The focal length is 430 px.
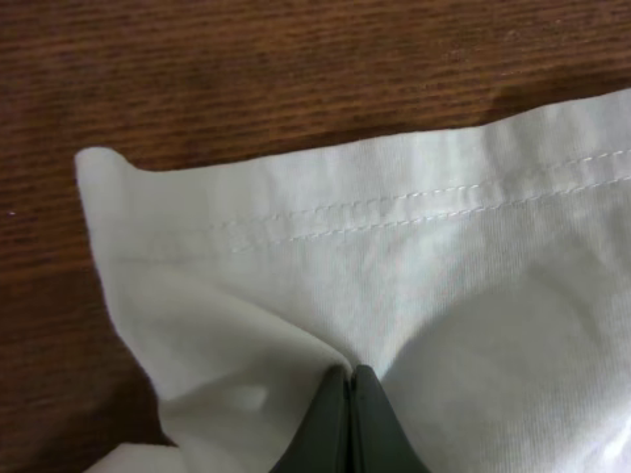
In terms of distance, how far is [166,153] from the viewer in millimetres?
112

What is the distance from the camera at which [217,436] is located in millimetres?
108

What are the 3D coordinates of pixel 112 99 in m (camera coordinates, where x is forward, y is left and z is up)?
(0.111, 0.050, 0.034)

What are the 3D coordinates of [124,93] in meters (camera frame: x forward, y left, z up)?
(0.111, 0.047, 0.036)

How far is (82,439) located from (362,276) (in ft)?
0.266

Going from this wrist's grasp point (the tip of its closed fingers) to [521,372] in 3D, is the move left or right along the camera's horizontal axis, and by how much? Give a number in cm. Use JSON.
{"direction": "right", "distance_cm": 4.3}

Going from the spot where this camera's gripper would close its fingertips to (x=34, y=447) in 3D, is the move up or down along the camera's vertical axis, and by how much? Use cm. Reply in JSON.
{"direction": "down", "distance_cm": 1.8}

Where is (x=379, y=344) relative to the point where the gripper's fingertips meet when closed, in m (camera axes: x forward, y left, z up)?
(0.011, -0.008, 0.007)

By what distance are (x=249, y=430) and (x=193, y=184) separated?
0.062 m

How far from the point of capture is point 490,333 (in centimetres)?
10.4

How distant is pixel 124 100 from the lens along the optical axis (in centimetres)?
11.1

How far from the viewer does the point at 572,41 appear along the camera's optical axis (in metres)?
0.109

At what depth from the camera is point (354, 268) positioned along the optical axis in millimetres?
105

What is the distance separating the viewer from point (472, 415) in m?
0.100

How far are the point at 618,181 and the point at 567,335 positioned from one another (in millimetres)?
43

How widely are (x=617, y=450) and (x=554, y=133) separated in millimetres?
85

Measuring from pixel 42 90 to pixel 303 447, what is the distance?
0.350ft

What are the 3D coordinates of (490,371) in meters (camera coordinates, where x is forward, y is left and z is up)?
(0.102, -0.044, -0.034)

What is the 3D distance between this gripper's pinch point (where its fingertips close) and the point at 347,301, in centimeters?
2.1

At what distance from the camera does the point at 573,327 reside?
0.333ft

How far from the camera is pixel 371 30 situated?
11.1cm
